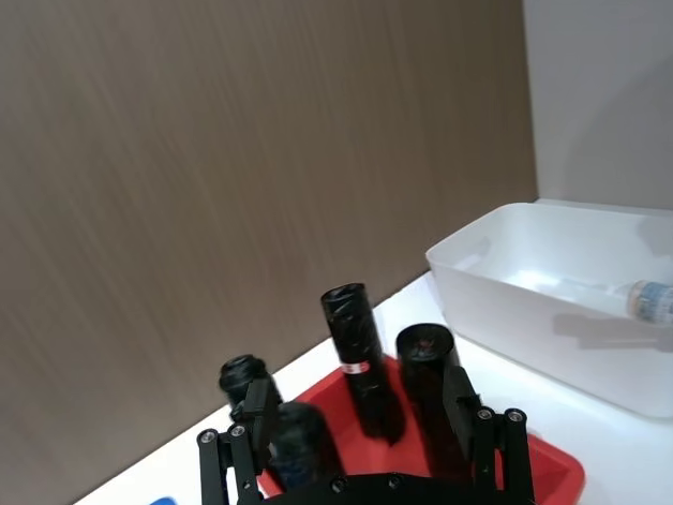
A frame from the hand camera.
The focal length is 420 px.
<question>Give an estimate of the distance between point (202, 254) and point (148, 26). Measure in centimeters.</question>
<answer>25.3cm</answer>
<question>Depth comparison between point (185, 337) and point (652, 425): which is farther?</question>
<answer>point (185, 337)</answer>
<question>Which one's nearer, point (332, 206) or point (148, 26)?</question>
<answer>point (148, 26)</answer>
